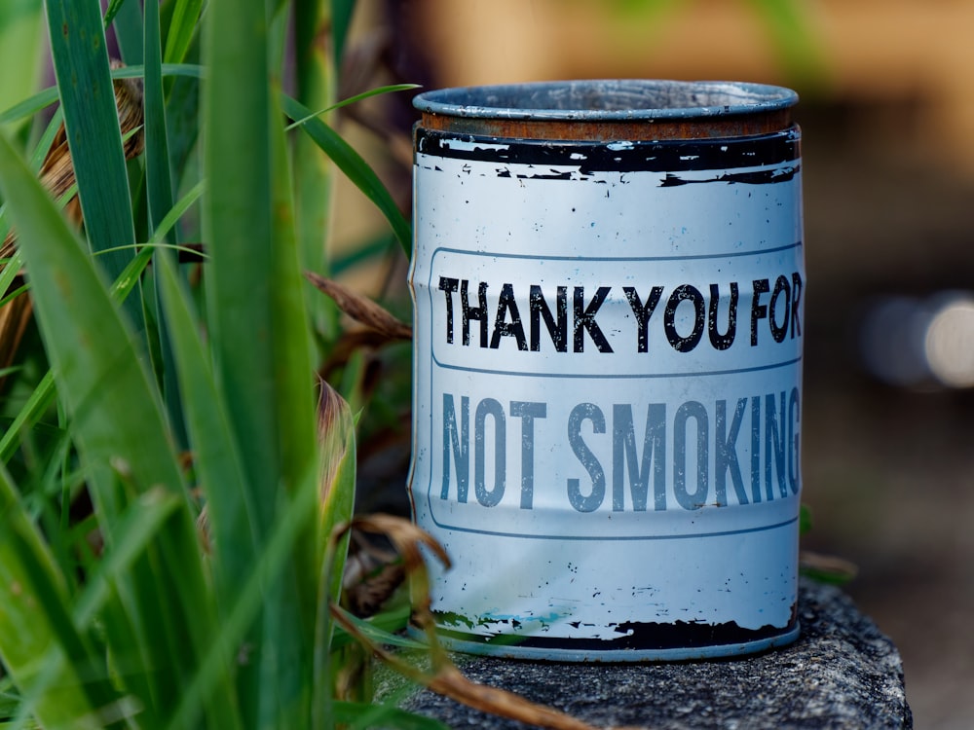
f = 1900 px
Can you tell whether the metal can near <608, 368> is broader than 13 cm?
no

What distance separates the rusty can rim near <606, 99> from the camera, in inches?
18.9 in or so.

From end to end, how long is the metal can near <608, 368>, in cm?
Best guess, 13.0 cm.

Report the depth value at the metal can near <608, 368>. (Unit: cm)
Somewhere near 42.5 cm.

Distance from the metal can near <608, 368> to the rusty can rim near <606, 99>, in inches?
3.5 in

